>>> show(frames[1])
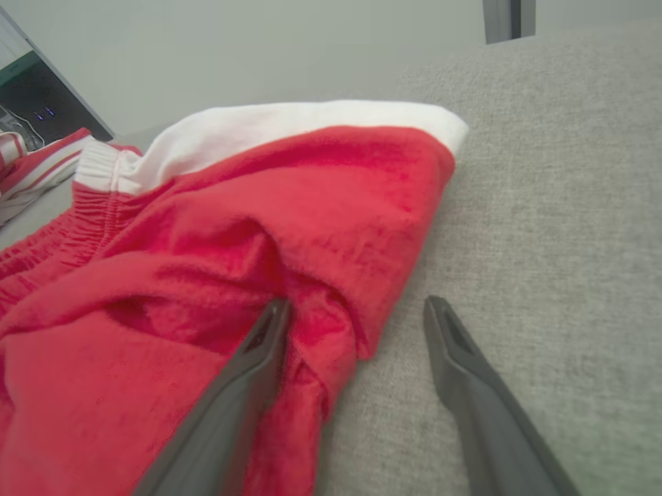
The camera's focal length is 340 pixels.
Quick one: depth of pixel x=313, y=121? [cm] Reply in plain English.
I'd say 14.1 centimetres.
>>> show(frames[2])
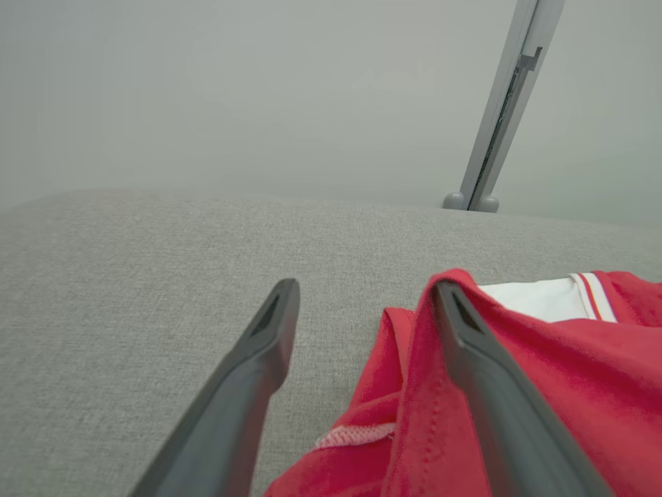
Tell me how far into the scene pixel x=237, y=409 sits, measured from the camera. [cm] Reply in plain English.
Depth: 6.6 centimetres.
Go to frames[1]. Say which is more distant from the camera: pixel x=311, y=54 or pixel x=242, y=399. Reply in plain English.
Pixel x=311, y=54 is the more distant one.
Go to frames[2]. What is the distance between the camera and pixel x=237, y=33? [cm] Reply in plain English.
The camera is 54.8 centimetres from pixel x=237, y=33.
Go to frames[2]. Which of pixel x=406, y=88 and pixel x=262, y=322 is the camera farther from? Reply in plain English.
I think pixel x=406, y=88.
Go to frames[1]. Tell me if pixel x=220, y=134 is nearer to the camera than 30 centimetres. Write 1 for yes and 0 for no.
1
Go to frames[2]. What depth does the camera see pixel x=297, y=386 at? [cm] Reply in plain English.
It's about 17.2 centimetres away.
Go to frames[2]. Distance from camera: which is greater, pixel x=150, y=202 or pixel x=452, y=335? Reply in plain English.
Pixel x=150, y=202 is further away.
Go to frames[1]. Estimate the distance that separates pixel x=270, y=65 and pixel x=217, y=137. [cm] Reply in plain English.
Around 63.4 centimetres, point to point.
